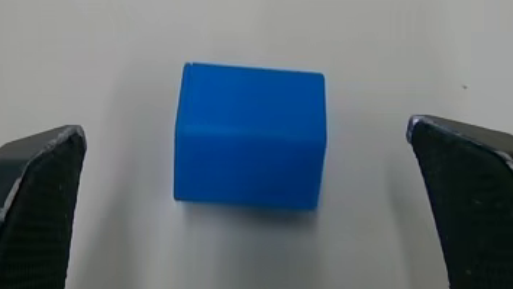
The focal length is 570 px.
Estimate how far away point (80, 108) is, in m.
0.141
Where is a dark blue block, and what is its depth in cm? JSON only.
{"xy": [249, 132], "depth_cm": 10.7}
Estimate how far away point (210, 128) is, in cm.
10.7
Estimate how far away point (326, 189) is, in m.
0.126
